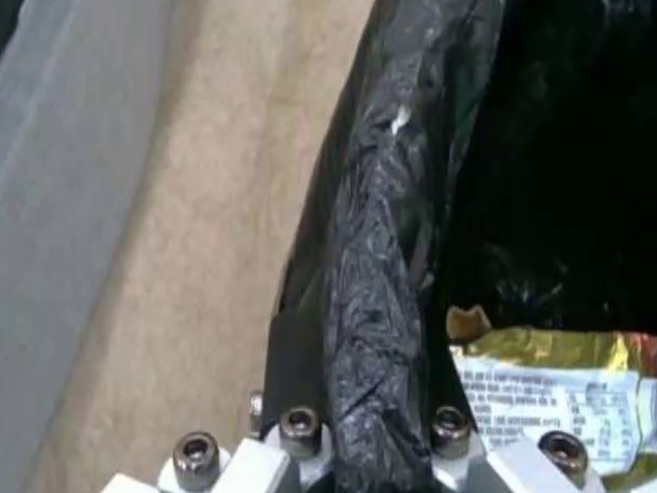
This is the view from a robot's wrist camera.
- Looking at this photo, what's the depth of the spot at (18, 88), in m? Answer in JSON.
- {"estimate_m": 0.402}
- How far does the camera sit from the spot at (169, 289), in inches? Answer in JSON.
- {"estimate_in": 20.6}
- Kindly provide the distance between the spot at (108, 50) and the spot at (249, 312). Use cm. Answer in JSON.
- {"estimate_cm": 23.4}
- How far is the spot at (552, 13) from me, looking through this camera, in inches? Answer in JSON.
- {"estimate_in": 6.7}
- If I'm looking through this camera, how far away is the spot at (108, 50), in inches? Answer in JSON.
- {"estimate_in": 19.7}
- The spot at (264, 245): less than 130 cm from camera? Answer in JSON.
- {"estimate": true}
